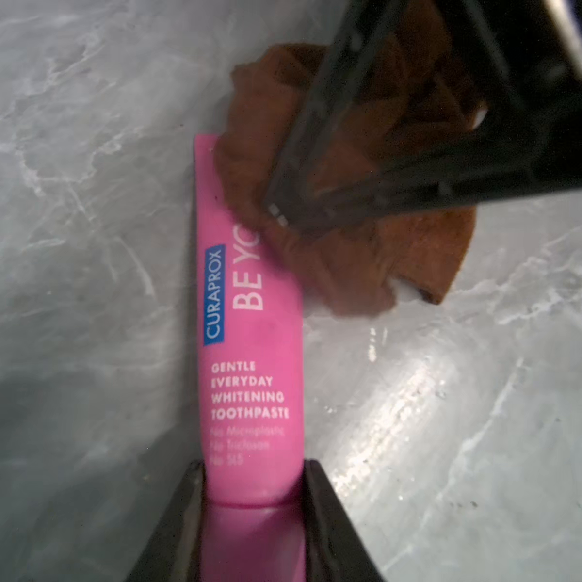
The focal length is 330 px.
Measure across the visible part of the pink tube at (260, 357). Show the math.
Actual span ≈ 3.3 cm
Endpoints: (198, 359), (302, 357)
Span in the image = √((302 - 198)² + (359 - 357)²) = 104 px
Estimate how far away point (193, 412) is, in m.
0.115
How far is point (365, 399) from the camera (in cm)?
12.2
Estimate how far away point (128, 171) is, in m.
0.135
